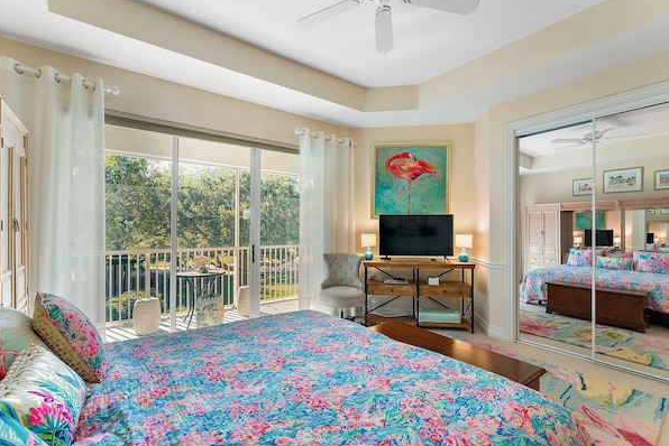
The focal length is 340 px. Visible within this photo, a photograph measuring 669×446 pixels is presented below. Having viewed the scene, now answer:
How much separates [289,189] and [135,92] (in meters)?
1.86

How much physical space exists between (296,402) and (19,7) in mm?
2935

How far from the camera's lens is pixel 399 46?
3.11 m

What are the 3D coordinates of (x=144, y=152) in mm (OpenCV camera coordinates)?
(-1823, -673, 3314)

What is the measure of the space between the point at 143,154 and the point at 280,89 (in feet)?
4.80

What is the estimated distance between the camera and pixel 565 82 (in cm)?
319

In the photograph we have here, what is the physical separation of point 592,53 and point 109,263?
447 cm

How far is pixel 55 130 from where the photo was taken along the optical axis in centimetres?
267

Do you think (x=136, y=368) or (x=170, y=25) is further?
(x=170, y=25)

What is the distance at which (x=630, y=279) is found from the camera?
118 inches

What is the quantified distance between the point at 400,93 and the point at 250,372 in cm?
344

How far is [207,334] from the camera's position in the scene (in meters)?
2.06

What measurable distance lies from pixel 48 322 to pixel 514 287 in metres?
3.85

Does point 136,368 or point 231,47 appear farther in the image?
point 231,47

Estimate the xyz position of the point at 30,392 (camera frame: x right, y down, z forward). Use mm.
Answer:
(-810, 454, 921)

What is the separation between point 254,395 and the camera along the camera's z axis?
51.5 inches

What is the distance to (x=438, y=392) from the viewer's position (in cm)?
131

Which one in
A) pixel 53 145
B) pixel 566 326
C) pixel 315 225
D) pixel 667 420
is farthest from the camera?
pixel 315 225

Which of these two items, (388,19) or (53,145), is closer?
(388,19)

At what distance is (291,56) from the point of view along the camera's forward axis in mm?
3318

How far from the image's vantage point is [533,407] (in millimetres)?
1224

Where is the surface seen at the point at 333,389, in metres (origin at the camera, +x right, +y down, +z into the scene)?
(0.00, 0.66, 1.35)

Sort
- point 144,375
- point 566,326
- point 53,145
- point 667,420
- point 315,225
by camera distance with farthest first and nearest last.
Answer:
point 315,225 > point 566,326 > point 53,145 > point 667,420 > point 144,375
